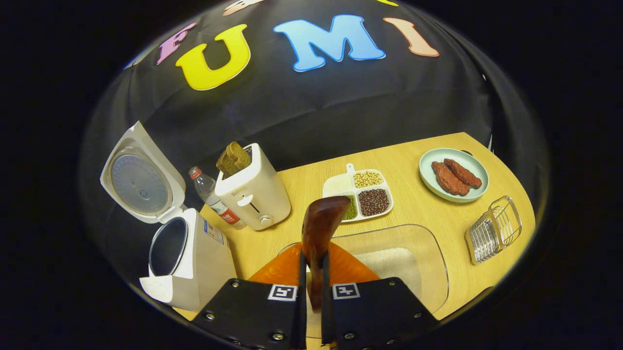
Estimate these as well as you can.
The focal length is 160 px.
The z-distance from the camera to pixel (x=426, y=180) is 286mm.
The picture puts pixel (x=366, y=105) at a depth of 440mm.
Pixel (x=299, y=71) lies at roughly 369mm from the camera.
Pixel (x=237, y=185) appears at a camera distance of 271mm.
